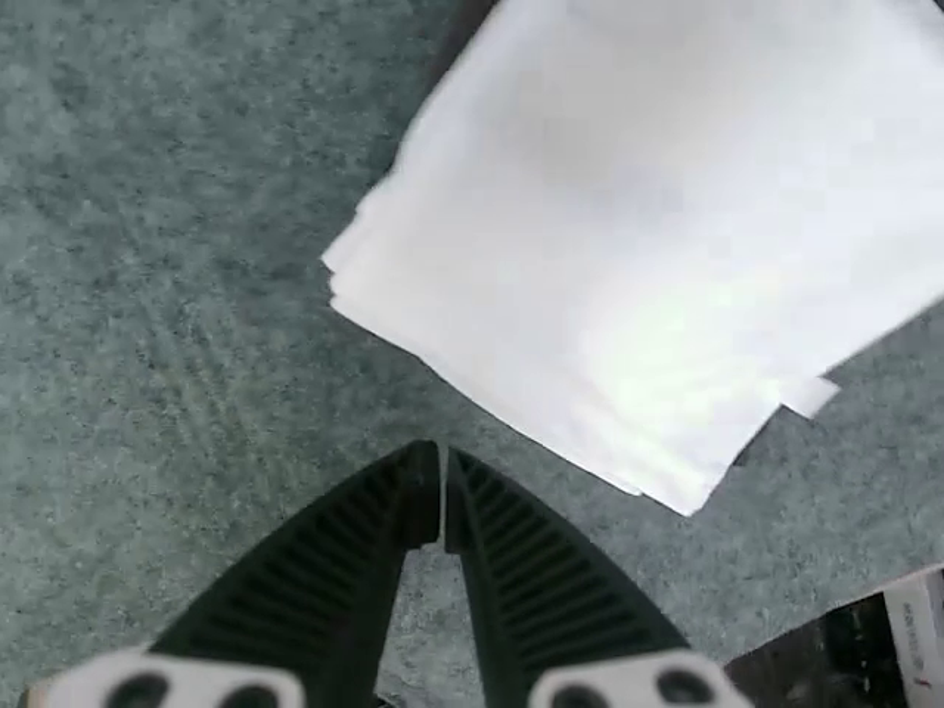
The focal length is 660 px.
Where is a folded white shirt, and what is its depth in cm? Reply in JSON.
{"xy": [665, 221], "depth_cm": 19.0}
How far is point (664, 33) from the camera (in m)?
0.174
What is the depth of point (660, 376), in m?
0.204
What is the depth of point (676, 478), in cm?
21.7
